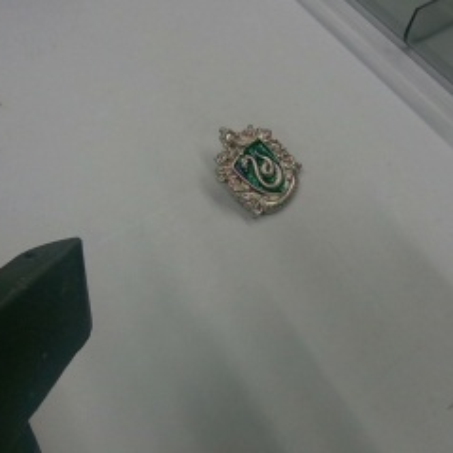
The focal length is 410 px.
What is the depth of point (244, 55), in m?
0.208
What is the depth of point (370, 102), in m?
0.199
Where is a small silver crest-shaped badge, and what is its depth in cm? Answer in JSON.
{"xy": [257, 167], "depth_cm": 16.7}
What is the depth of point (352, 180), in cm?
17.9
